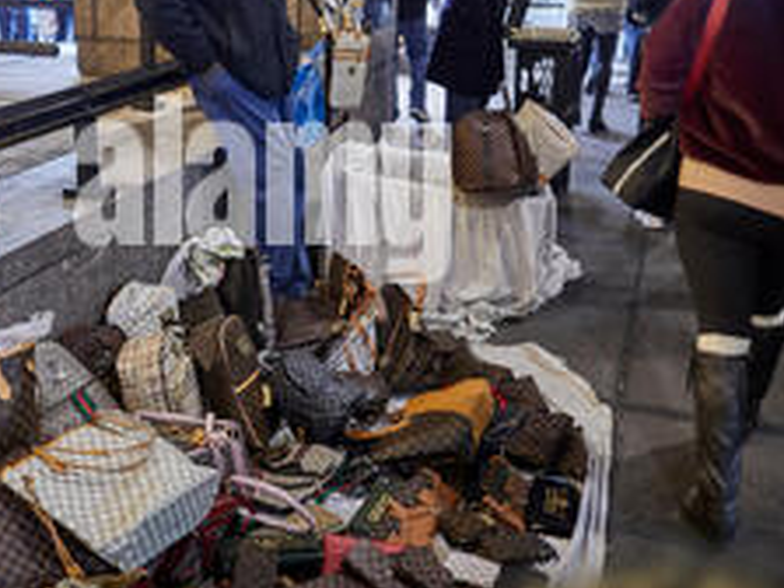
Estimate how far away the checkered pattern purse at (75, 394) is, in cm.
315.8
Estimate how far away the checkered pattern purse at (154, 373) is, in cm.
340.8
